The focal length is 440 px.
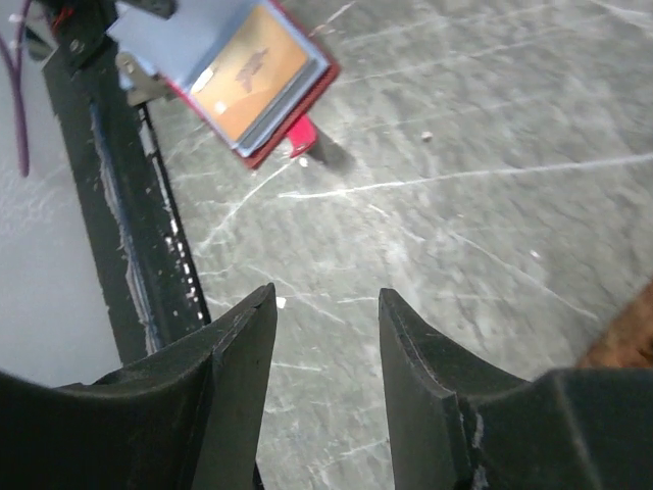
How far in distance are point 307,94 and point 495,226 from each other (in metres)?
0.165

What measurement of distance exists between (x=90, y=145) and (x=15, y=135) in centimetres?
16.0

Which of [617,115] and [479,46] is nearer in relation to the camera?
[617,115]

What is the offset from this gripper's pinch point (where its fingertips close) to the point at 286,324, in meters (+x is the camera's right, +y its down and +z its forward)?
(-0.030, 0.042, 0.186)

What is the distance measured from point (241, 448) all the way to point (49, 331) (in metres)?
0.489

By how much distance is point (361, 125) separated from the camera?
307 mm

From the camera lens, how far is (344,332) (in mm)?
310

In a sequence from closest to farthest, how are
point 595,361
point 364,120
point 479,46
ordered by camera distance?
point 595,361
point 479,46
point 364,120

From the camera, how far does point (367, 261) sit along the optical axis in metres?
0.302

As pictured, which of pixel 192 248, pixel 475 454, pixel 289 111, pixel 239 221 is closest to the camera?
pixel 475 454

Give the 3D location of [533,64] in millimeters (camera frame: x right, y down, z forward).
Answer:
(120, -104, 250)

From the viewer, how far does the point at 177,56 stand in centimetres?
34.5

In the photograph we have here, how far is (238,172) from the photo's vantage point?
1.193ft

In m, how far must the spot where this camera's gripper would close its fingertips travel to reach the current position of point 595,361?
0.156

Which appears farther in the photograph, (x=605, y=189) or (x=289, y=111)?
(x=289, y=111)

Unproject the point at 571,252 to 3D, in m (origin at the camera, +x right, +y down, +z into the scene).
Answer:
(0.136, 0.004, 0.239)

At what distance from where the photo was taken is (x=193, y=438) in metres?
0.070

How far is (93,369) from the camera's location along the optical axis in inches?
17.77

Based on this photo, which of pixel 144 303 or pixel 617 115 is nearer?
pixel 617 115

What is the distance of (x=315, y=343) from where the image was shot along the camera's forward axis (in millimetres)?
322

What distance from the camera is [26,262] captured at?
1.714 ft

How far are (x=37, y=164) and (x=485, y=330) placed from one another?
1.690 feet

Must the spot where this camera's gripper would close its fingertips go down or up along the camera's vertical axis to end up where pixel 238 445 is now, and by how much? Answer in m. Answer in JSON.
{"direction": "down", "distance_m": 0.026}

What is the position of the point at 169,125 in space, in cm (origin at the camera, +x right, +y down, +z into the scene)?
(-14.2, -10.9, 40.6)

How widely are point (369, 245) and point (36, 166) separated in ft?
1.413

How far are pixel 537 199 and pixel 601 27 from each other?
98mm

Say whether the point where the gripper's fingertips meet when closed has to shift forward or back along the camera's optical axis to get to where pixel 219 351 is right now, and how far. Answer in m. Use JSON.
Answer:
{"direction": "back", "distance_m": 0.059}
